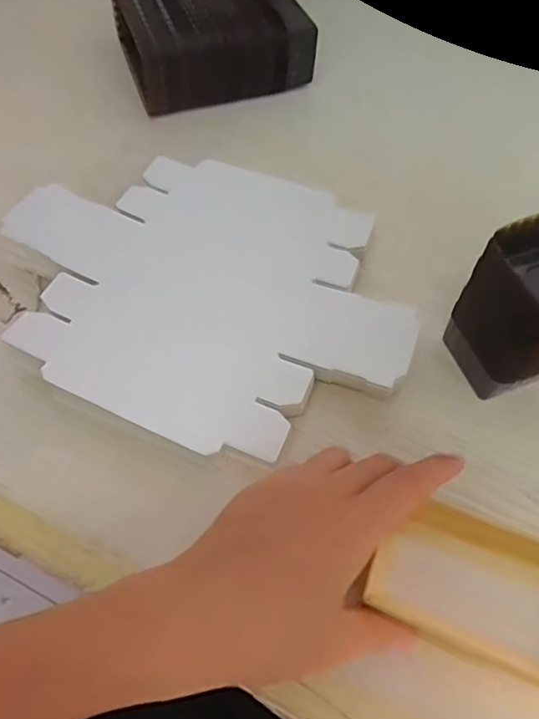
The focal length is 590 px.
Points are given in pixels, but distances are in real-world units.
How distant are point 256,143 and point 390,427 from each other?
0.248m

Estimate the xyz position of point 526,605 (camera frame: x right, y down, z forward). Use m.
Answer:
(0.124, 0.118, 0.283)

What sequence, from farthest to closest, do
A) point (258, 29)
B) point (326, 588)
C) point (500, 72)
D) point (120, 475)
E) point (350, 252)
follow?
point (500, 72)
point (258, 29)
point (350, 252)
point (120, 475)
point (326, 588)

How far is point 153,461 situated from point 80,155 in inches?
9.58

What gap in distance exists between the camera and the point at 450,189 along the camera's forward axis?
0.424m

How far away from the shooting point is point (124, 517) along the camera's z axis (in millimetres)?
298

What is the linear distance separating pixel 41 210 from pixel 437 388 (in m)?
0.262

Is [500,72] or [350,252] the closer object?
[350,252]

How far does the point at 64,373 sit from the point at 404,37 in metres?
0.417

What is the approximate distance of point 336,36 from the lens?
0.500m

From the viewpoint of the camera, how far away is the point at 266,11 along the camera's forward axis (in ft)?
1.429

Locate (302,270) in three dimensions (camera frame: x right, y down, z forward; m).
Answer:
(0.021, -0.055, 0.357)

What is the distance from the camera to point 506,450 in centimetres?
33.4

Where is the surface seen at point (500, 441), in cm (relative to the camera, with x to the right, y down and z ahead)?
(13.3, 4.7, 33.6)

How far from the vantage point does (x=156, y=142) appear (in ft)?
1.462

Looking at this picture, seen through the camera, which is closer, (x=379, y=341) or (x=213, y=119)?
(x=379, y=341)

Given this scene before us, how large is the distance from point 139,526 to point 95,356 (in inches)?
3.61

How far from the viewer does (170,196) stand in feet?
1.261

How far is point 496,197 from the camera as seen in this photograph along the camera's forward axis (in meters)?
0.426

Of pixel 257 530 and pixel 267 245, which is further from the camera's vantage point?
pixel 267 245

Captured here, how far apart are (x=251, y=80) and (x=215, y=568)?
0.366 meters

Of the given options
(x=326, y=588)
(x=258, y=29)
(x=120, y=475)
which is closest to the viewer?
(x=326, y=588)

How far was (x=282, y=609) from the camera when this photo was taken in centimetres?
23.5
